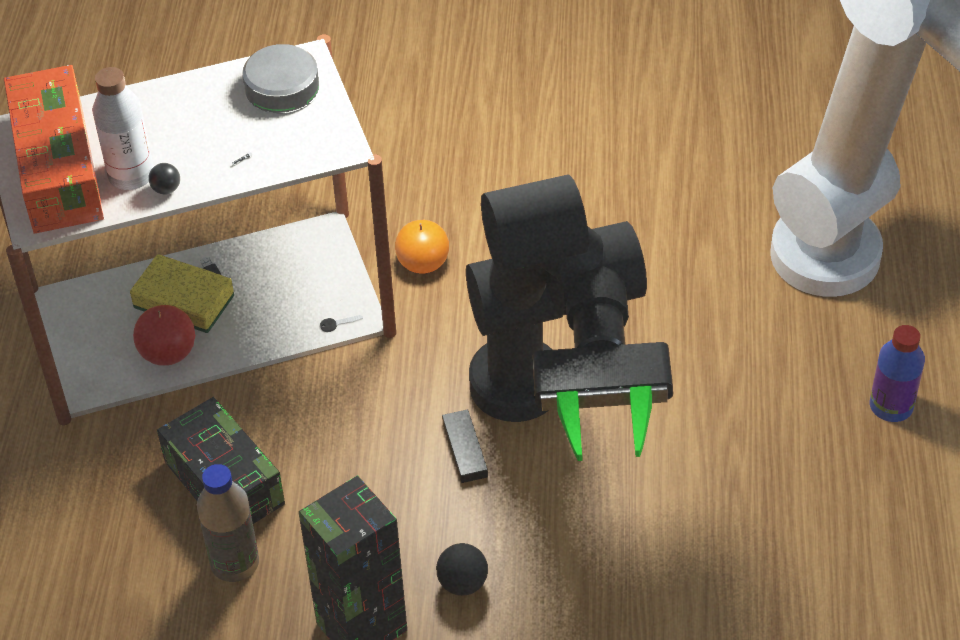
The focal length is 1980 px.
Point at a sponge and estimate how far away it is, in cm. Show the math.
Pixel: (183, 290)
Edge pixels: (139, 278), (224, 308)
Span in the image = sqrt((224 - 139)^2 + (308 - 278)^2) = 90 px
Real span ≈ 11.4 cm
Depth = focal length * real span / span in the image = 1980 * 11.4 / 90 = 250.8 cm
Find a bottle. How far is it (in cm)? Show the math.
Pixel: (121, 131)
Edge pixels: (97, 133), (144, 123)
Span in the image = sqrt((144 - 97)^2 + (133 - 123)^2) = 48 px
Real span ≈ 5.1 cm
Depth = focal length * real span / span in the image = 1980 * 5.1 / 48 = 210.4 cm
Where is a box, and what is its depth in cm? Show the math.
Pixel: (52, 149)
Edge pixels: (16, 156), (88, 142)
Span in the image = sqrt((88 - 16)^2 + (156 - 142)^2) = 73 px
Real span ≈ 7.8 cm
Depth = focal length * real span / span in the image = 1980 * 7.8 / 73 = 211.6 cm
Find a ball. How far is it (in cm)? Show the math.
Pixel: (462, 569)
Edge pixels: (462, 543), (462, 595)
Span in the image = 595 - 543 = 52 px
Real span ≈ 5.6 cm
Depth = focal length * real span / span in the image = 1980 * 5.6 / 52 = 213.2 cm
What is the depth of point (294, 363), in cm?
238.3
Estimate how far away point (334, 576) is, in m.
1.991
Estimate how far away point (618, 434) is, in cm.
230.3
